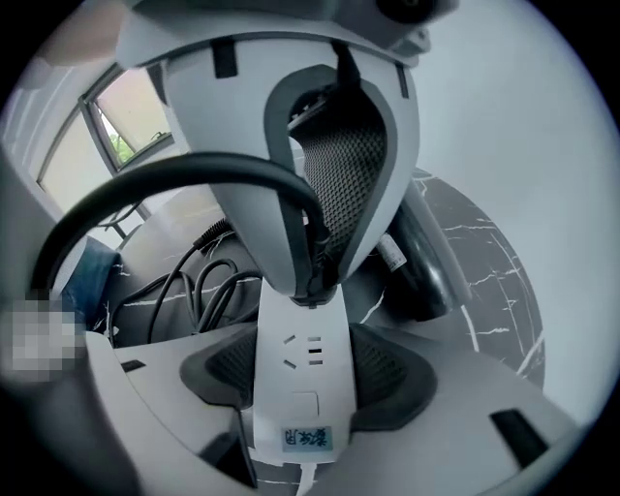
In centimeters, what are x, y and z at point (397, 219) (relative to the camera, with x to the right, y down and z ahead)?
(6.5, -2.1, 9.8)

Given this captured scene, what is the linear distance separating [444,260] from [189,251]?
25.8cm

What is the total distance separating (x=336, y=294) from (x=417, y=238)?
0.068 metres

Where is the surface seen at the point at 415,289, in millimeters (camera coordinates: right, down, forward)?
(73, 28, 86)

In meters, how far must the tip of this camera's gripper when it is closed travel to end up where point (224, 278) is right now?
0.089

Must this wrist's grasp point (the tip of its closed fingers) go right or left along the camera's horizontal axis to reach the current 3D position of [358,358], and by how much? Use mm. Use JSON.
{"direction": "right", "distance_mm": 29}

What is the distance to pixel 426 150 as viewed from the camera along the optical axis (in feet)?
0.981

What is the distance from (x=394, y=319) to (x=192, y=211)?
1.157 ft

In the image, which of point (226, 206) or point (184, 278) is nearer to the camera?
point (226, 206)

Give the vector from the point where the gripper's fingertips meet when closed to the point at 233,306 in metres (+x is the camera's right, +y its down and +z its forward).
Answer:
(-0.061, 0.000, 0.012)

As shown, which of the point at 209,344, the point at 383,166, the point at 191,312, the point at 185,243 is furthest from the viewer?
the point at 185,243

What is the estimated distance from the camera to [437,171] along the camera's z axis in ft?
0.955

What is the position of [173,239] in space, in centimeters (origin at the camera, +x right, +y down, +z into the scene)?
(-22.5, -1.4, 19.2)

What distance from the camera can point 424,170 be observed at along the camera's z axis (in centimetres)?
28.7

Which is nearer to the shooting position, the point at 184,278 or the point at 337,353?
the point at 337,353

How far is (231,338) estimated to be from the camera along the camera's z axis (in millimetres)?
47

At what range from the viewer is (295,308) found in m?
0.073

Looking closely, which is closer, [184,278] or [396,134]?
[396,134]

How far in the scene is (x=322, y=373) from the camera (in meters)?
0.054

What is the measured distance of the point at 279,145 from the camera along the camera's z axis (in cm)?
4.3

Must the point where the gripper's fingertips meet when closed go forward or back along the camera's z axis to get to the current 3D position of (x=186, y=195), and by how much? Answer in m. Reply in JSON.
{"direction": "forward", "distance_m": 0.189}

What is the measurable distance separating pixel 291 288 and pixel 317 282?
0.062 feet

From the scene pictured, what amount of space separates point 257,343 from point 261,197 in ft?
0.221

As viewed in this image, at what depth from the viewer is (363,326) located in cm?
6.1

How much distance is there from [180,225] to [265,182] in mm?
279

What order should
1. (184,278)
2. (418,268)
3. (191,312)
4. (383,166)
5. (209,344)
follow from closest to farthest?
(209,344), (383,166), (418,268), (191,312), (184,278)

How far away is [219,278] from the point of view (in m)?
0.138
